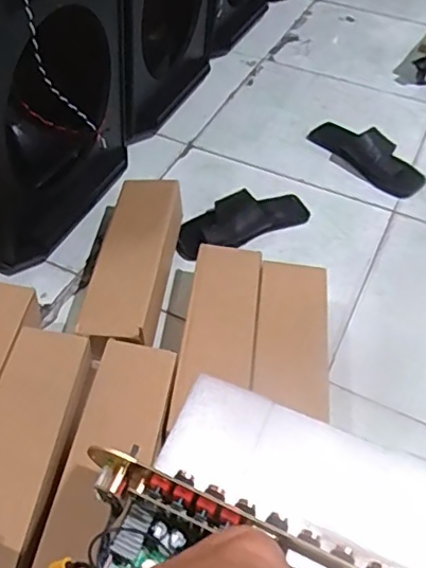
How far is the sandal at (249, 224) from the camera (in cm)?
99.2
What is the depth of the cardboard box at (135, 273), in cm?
87.7
